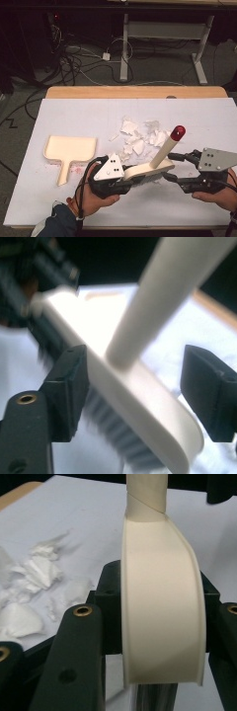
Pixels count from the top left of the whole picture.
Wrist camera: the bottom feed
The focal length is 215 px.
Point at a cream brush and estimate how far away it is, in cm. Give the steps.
Position in the image: (163, 607)
Opposite edges: (120, 580), (200, 579)
Size in pixels = √((200 − 120)² + (580 − 579)²) = 80 px
Real size ≈ 2.8 cm
Distance from the camera = focal length × real size ÷ size in pixels = 215 × 2.8 ÷ 80 = 7.5 cm
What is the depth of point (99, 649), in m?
0.06
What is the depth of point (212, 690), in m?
0.19
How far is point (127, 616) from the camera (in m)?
0.07
